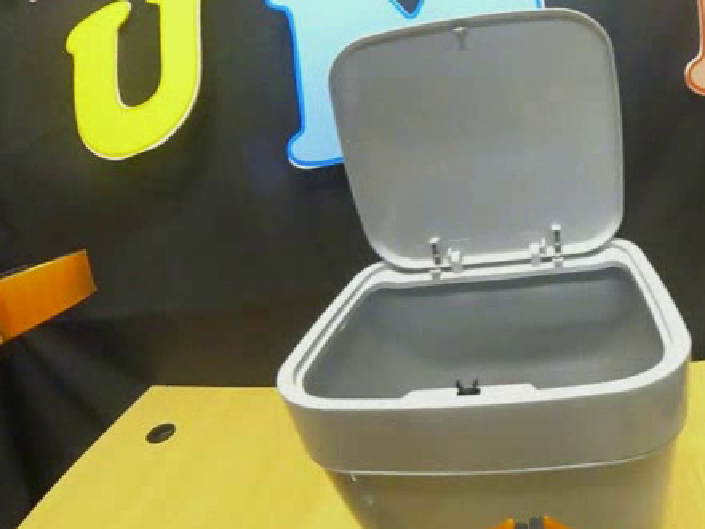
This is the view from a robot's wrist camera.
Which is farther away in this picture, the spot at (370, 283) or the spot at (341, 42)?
The spot at (341, 42)
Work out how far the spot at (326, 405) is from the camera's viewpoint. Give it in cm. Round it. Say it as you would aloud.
Twenty-one centimetres
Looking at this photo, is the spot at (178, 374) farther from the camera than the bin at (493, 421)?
Yes
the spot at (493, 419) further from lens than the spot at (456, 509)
No
